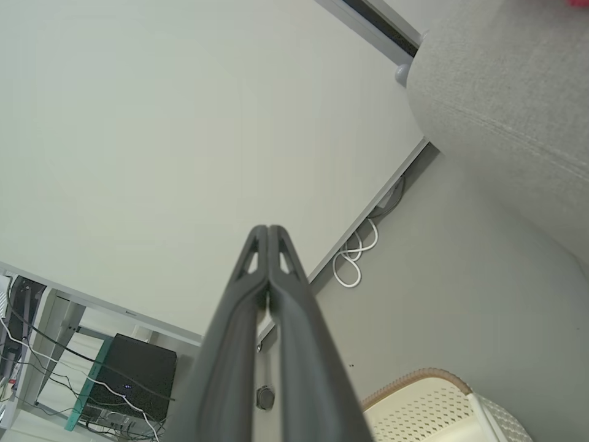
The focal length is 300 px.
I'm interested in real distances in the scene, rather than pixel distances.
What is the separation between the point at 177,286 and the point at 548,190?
34.94 inches

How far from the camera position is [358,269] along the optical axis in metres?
0.886

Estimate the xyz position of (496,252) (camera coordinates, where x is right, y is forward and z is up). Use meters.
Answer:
(0.369, 0.575, -0.058)

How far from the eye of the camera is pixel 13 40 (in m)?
0.530

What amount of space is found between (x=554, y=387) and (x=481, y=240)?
10.56 inches

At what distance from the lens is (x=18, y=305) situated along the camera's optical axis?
0.921 m

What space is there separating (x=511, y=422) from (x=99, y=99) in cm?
87.6

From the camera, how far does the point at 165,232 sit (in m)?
0.793

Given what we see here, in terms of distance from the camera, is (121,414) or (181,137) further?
(121,414)

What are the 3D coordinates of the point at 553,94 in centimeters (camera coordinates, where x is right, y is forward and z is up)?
(17.9, 21.3, 8.8)

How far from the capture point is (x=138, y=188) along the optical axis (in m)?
0.721

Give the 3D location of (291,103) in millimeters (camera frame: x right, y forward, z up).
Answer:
(-10, 677, 265)

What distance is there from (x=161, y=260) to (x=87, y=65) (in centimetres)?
51.1

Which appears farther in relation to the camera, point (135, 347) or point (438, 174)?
point (135, 347)

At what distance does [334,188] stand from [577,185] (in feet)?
1.998

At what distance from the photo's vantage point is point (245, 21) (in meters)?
0.584

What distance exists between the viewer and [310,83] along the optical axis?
2.172 feet

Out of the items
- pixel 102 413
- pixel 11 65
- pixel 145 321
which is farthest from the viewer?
pixel 102 413

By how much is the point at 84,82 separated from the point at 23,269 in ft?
1.924

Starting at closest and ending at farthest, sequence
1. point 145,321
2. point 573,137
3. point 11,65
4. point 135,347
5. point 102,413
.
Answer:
point 573,137
point 11,65
point 145,321
point 102,413
point 135,347

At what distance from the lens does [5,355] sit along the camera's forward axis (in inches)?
43.20

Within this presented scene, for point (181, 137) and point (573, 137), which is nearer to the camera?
point (573, 137)

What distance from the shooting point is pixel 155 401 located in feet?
5.968
